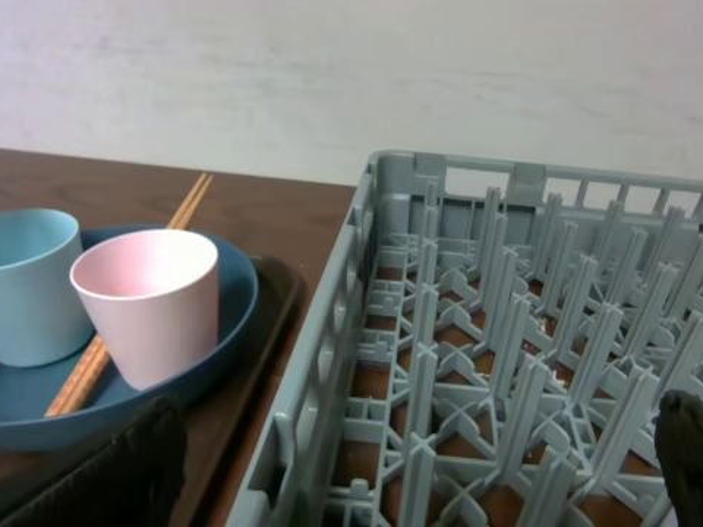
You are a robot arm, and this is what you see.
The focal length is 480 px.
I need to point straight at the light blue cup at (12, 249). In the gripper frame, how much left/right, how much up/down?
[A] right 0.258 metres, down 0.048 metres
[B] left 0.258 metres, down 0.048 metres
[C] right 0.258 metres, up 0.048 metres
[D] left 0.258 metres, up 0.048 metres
[B]
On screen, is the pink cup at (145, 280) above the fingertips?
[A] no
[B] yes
[B]
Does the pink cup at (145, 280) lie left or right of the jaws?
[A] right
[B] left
[B]
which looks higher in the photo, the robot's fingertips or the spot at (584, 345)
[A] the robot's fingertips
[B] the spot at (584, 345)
[B]
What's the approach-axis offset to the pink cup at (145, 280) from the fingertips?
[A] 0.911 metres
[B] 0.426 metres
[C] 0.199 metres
[C]
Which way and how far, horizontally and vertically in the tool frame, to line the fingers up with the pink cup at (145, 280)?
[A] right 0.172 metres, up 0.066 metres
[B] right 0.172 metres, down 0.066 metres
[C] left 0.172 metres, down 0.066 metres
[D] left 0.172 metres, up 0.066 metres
[C]
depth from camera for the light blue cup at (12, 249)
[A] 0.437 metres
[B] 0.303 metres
[B]
